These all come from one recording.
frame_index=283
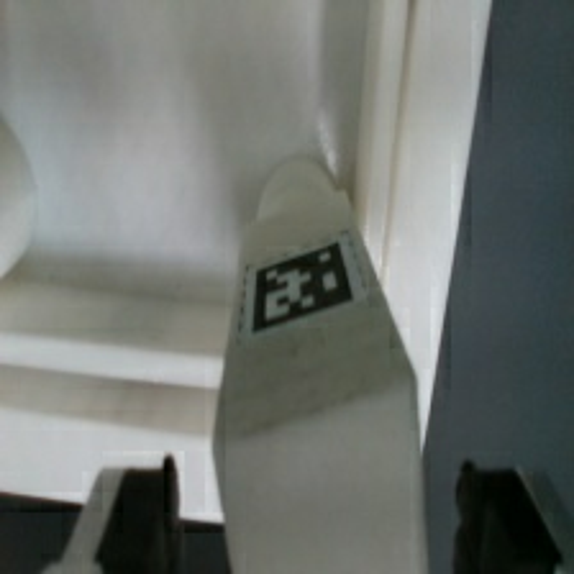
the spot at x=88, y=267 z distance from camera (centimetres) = 15.9
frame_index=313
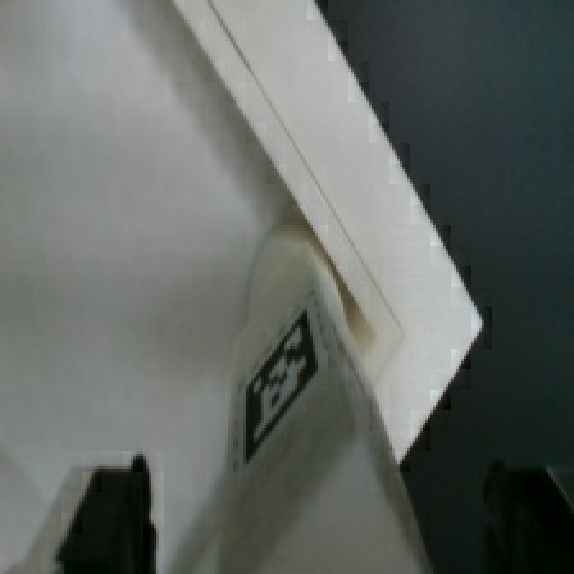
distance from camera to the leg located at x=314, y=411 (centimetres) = 7.8
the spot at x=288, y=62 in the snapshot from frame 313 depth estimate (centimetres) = 11.8
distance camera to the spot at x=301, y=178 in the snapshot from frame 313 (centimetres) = 12.5
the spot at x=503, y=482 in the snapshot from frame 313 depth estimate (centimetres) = 8.0
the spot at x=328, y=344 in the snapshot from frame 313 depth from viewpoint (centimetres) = 8.7
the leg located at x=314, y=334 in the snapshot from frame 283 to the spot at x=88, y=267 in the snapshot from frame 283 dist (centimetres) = 11.5
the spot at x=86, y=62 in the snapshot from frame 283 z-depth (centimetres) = 14.2
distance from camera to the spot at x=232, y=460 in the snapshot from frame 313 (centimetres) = 9.3
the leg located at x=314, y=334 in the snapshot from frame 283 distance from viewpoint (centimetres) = 8.1
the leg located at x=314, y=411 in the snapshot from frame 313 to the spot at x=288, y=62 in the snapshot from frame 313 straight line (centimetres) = 6.4
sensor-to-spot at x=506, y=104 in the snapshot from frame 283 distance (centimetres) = 14.7
